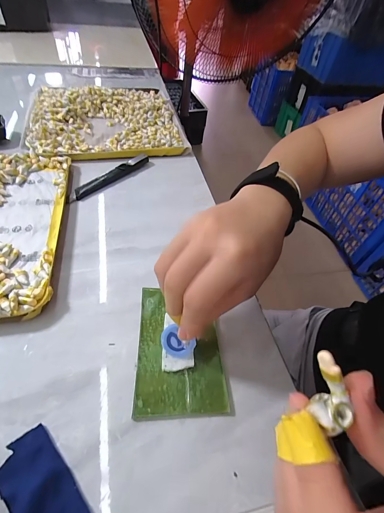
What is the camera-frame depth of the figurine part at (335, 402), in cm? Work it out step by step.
Edges: (318, 353), (343, 432)
Real span across the view ~ 3.3 cm
Span in pixels = sqrt((343 - 318)**2 + (432 - 353)**2) = 83 px
Focal length ~ 270 px
Distance from the camera = focal length * real span / span in pixels = 270 * 3.3 / 83 = 10.7 cm
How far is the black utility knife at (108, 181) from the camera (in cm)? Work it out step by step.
Edges: (69, 199), (148, 156)
Real span across the view ~ 12.0 cm
Span in pixels = sqrt((148 - 69)**2 + (199 - 156)**2) = 90 px
Distance from the camera = focal length * real span / span in pixels = 270 * 12.0 / 90 = 36.0 cm
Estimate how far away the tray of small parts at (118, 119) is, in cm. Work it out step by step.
Edges: (24, 130), (181, 130)
Real span across the view ~ 26.0 cm
Span in pixels = 181 - 24 = 157 px
Distance from the camera = focal length * real span / span in pixels = 270 * 26.0 / 157 = 44.7 cm
